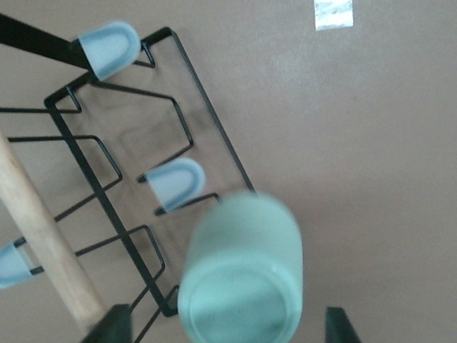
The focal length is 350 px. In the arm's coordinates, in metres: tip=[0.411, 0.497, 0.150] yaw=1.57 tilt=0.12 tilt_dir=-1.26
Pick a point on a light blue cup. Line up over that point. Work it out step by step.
Light blue cup: at (241, 286)
Spot straight below the gripper: (233, 311)
Error right in the image ≈ 0.004 m
Error up in the image ≈ 0.013 m
Image right, in the arm's axes = (cos(yaw), sin(yaw)) = (cos(1.57), sin(1.57)) = (0.001, 1.000)
Image up, in the arm's axes = (-sin(yaw), cos(yaw)) = (-1.000, 0.001)
Move = error right × image right + error up × image up = 0.004 × (0.001, 1.000) + 0.013 × (-1.000, 0.001) = (-0.013, 0.004) m
Target = tip + move = (0.411, 0.497) + (-0.013, 0.004) = (0.398, 0.501) m
Length of the move = √((-0.013)² + 0.004²) = 0.014 m
Lined up before moving (within 0.02 m)? 0.014 < 0.02, so yes
